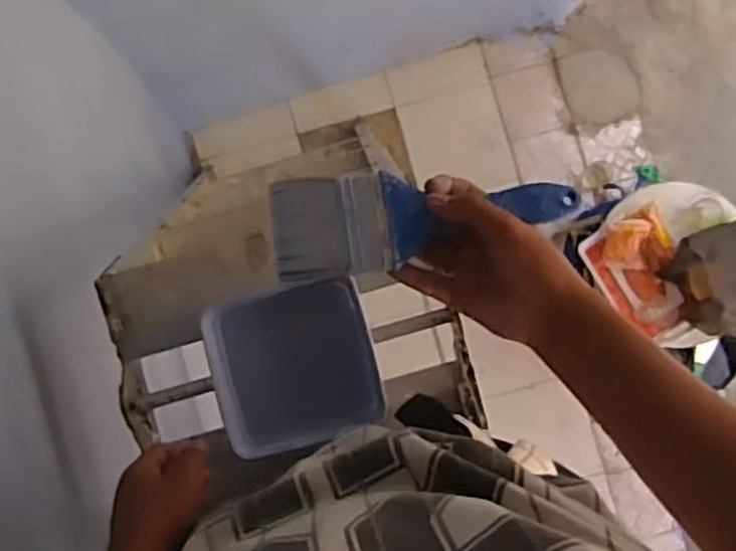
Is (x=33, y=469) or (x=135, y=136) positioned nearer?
(x=33, y=469)

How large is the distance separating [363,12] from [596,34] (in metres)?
0.785

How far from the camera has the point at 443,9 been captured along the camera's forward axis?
5.832ft

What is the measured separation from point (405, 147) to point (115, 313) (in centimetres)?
142.4

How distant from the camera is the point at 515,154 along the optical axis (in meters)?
2.126

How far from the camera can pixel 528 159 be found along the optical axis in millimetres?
2127

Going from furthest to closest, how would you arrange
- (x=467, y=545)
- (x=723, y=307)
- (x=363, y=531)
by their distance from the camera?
(x=723, y=307) > (x=363, y=531) > (x=467, y=545)

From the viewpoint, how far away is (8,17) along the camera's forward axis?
1.008 meters

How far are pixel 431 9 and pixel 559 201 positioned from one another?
1331 millimetres

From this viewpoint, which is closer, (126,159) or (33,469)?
(33,469)

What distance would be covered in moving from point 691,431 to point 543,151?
1727mm

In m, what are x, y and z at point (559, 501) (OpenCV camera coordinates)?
(0.100, 0.117, 0.404)

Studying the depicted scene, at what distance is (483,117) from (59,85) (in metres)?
1.239

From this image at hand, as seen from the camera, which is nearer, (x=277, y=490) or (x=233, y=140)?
(x=277, y=490)

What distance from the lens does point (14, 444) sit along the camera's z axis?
72.6 cm

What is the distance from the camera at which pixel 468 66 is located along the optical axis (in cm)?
206.1

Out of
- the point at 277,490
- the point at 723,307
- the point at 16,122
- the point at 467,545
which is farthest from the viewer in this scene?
the point at 723,307

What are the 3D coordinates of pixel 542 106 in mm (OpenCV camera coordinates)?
(473, -459, 2105)

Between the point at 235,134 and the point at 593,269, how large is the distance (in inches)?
37.30

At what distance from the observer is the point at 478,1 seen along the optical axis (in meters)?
1.799

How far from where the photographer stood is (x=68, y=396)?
0.875m

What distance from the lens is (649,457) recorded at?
491mm

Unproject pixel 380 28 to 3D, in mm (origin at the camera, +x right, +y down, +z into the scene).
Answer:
(29, -564, 1773)
